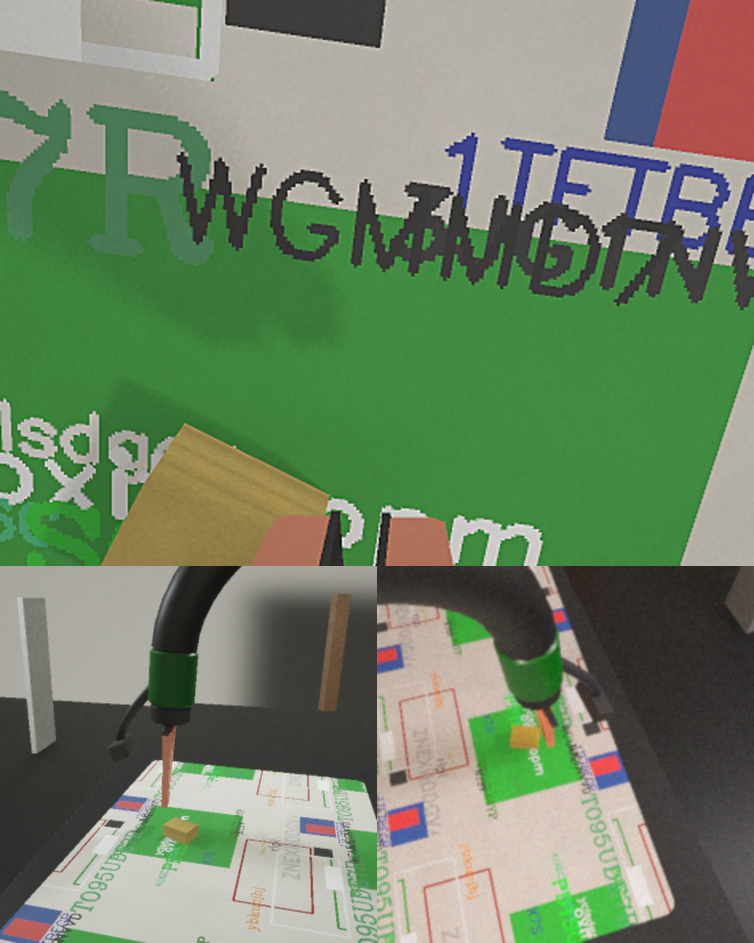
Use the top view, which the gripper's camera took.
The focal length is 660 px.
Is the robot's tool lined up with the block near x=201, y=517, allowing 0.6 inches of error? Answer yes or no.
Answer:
no
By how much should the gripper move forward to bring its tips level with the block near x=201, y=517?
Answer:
The block near x=201, y=517 is 0.5 inches ahead.
